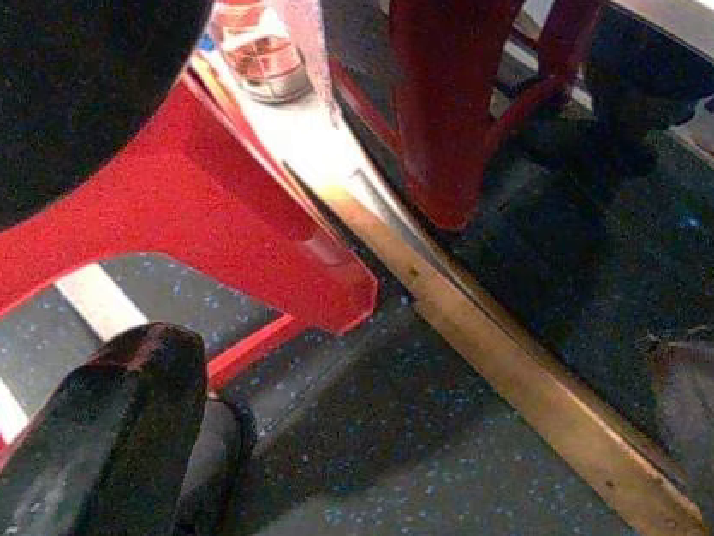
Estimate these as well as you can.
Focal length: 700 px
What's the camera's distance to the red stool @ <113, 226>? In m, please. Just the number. 0.298
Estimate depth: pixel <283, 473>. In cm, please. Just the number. 65.9
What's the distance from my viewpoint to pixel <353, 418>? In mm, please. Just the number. 663
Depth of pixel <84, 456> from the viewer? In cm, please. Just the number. 6.4
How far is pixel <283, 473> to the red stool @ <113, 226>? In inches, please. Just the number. 16.6
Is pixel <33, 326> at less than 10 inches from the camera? no
